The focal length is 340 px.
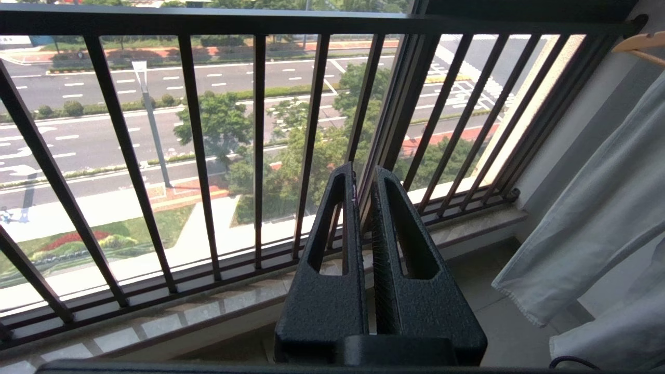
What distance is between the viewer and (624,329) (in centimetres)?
77.1

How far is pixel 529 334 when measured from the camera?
1470 millimetres

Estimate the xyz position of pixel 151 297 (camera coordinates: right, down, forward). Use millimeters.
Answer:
(-536, 315, 1009)

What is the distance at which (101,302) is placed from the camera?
0.966 metres

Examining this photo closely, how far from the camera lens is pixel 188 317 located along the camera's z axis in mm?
1048

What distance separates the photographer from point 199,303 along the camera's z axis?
108.5 cm

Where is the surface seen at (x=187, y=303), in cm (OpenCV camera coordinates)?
(-45.7, 35.6, 107.8)

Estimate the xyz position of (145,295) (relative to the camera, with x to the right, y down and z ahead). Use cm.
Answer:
(-55.7, 30.9, 101.0)

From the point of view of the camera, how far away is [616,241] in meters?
0.790

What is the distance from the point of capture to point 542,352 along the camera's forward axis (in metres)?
1.414

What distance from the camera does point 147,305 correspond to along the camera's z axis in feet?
3.286

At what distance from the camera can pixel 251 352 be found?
1267 millimetres
